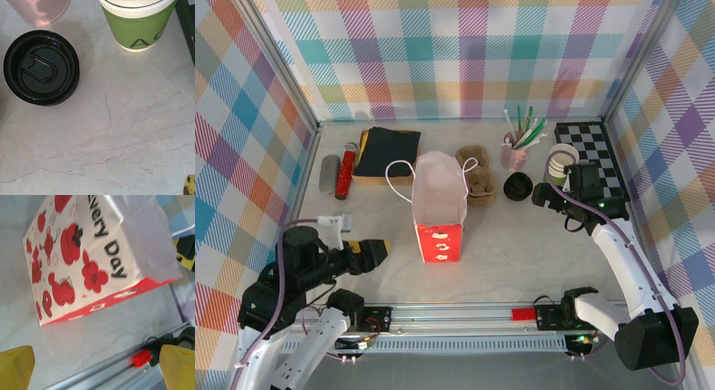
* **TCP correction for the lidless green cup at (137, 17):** right 4.9 cm, up 6.8 cm
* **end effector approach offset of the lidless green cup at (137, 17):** 13.4 cm
